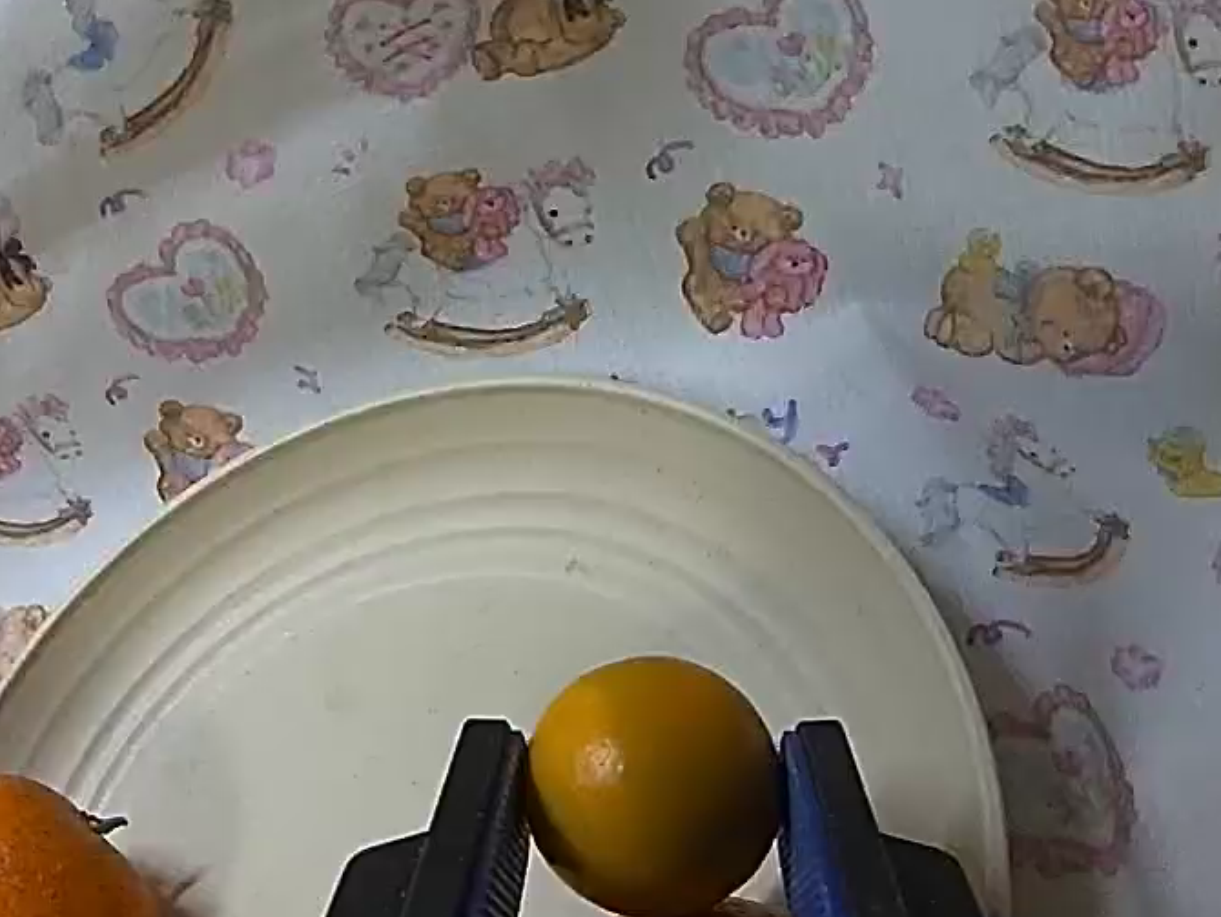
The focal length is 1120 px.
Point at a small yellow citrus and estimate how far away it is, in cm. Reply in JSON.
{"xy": [656, 793], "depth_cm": 10.8}
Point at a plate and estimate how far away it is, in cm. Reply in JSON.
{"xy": [263, 686], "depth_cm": 20.7}
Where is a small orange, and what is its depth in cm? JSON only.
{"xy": [19, 901], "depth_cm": 14.2}
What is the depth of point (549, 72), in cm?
20.1
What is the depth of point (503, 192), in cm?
21.7
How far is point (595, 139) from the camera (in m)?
0.21
